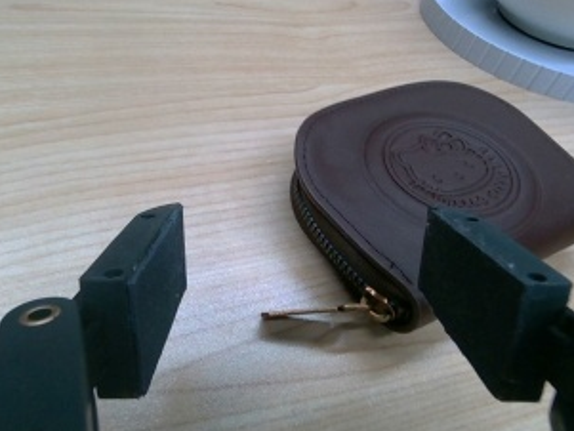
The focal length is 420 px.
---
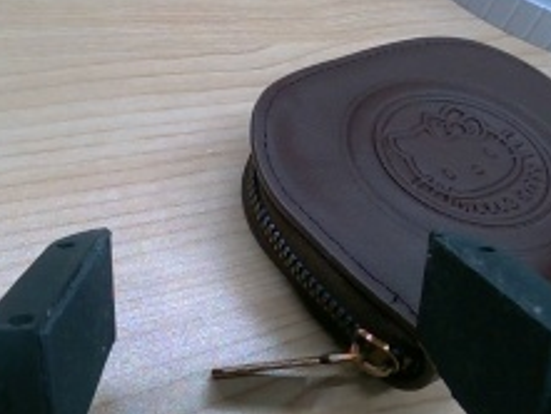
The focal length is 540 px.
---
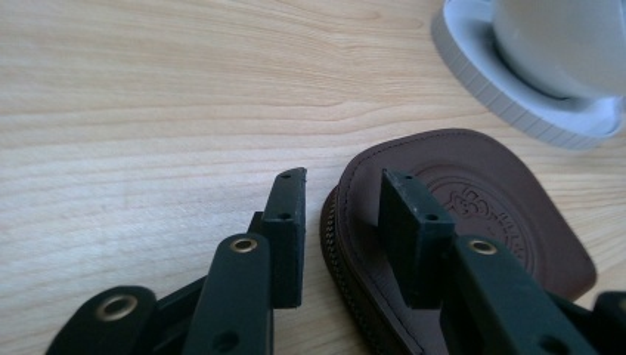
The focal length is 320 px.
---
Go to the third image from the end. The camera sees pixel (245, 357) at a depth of 126mm.
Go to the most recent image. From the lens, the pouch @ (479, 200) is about 129mm away.
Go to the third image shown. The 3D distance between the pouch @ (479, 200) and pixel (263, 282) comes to 104mm.
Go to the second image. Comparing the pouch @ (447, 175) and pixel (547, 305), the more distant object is the pouch @ (447, 175).
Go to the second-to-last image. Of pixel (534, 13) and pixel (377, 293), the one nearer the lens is pixel (377, 293).
